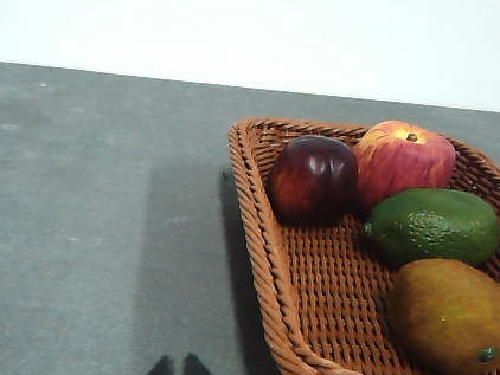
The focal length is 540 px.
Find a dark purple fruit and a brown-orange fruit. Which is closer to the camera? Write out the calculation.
Dark purple fruit: at (311, 179), depth: about 36.6 cm
Brown-orange fruit: at (453, 316), depth: about 25.5 cm
Depths: 25.5 < 36.6
Answer: brown-orange fruit
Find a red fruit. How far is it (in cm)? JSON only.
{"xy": [403, 161], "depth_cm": 36.6}
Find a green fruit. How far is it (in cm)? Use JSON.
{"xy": [433, 227], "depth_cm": 32.7}
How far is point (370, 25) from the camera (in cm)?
66.7
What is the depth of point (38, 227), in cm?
37.7
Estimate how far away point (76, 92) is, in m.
0.628
